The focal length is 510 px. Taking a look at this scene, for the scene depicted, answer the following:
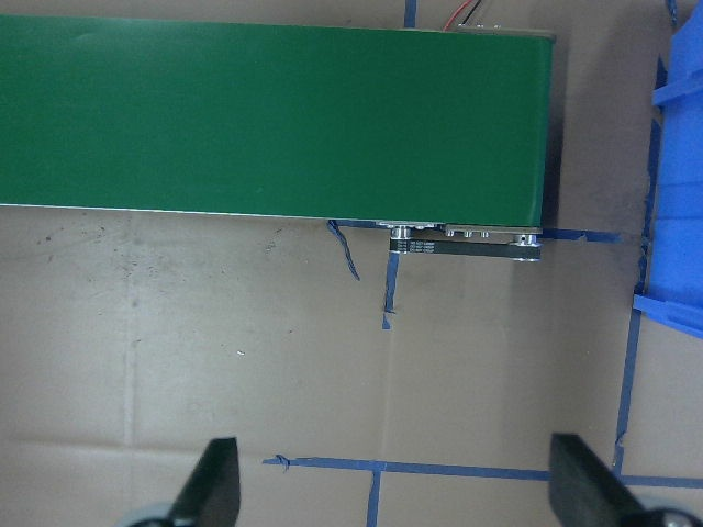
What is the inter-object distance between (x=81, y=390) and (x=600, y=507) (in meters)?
0.505

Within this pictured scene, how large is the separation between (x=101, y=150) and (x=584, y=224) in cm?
43.0

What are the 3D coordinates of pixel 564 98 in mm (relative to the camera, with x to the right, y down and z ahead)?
(195, -154, 473)

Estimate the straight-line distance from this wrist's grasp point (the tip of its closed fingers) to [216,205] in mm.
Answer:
296

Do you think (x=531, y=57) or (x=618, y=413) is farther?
(x=618, y=413)

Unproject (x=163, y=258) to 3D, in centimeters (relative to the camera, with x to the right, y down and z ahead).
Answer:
(-18.2, -0.5, 48.7)

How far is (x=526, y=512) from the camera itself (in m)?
0.508

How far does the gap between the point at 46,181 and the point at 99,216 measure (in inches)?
2.99

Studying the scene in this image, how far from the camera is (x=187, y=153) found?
1.340ft

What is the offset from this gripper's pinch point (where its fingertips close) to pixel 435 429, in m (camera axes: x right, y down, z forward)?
(0.068, 0.106, 0.341)

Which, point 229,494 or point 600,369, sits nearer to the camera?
point 229,494

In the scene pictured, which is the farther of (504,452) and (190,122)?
(504,452)

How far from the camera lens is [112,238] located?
485 mm

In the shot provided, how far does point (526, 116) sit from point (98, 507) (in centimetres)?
54.4

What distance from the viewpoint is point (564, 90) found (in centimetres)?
47.3

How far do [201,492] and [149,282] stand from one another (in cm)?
40.7

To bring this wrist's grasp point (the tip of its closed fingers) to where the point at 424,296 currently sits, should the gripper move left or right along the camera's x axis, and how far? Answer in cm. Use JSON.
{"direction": "right", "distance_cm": 5.6}

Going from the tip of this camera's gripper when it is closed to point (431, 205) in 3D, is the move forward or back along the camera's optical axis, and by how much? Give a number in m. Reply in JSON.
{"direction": "forward", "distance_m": 0.250}

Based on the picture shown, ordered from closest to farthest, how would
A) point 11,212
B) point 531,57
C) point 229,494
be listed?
1. point 229,494
2. point 531,57
3. point 11,212

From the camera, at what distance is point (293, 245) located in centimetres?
48.6

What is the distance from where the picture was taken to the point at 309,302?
1.610 ft

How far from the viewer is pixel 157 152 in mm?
408

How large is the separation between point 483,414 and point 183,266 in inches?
12.75

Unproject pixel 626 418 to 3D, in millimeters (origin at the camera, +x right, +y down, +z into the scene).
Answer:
(268, 153, 500)

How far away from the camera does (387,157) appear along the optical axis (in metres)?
0.408

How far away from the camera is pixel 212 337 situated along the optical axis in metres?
0.494

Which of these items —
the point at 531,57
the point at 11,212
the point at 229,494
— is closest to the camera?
the point at 229,494
